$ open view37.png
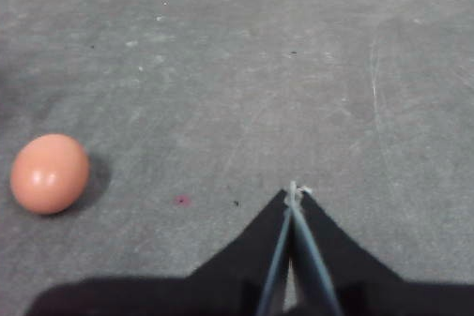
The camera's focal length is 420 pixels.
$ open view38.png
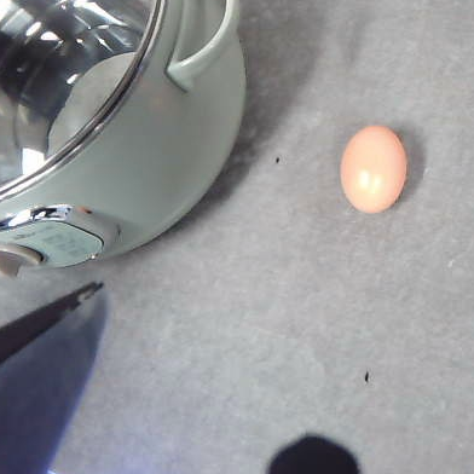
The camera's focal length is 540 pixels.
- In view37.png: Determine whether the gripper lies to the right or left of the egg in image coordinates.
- Right.
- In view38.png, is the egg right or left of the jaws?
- Right.
